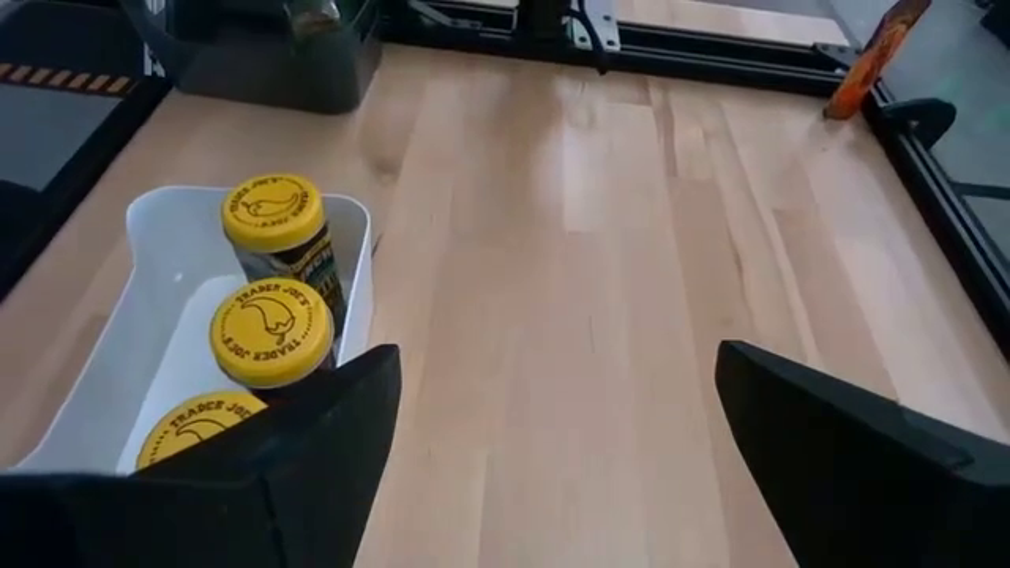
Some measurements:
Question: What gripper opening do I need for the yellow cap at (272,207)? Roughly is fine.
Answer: 5cm

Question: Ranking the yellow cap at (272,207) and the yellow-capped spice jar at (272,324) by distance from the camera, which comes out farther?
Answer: The yellow cap

